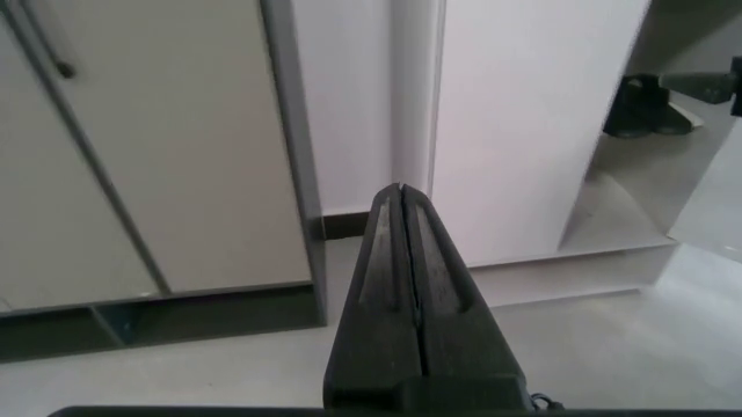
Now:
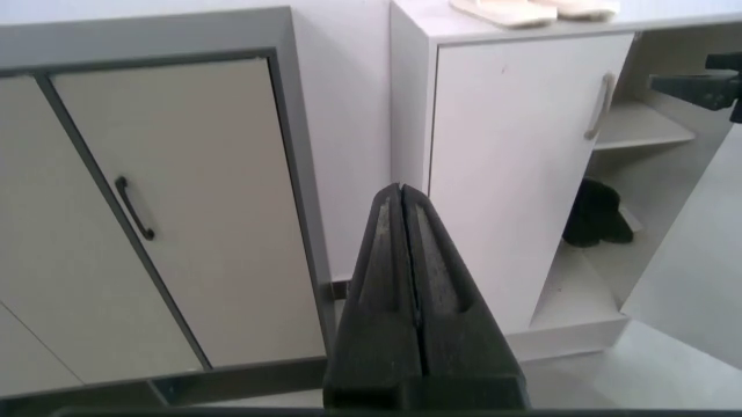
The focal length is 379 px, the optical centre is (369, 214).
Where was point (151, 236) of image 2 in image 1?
[69, 74]
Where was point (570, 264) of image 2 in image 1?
[600, 189]
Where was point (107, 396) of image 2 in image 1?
[50, 338]
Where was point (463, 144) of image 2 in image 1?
out of view
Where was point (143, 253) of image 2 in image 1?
[61, 102]
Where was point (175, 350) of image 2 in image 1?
[123, 265]
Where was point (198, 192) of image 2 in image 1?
[129, 2]
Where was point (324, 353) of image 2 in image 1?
[310, 279]
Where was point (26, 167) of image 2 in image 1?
out of view
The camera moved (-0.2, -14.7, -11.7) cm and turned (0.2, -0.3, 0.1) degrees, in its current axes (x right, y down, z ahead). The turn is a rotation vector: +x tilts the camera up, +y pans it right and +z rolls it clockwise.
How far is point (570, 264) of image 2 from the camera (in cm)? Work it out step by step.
Same point in image 1: (600, 189)
Lens distortion: small
Without the rotation = (600, 189) rotated by (-0.2, 0.3, -0.1) degrees = (603, 190)
Shift in y = 190 - 264 = -74 px
Pixels from centre = 190 - 214 = -24 px
Depth = (focal length * move down - pixels from centre * move ahead) / shift = (379 * (-14.7) - (-24) * (-11.7)) / (-74) = (-5571.3 - 280.8) / (-74) = -5852.1 / (-74) = 79.1 cm
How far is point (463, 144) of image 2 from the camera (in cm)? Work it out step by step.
Same point in image 1: out of view, so can't triangulate
Estimated depth: about 42.3 cm
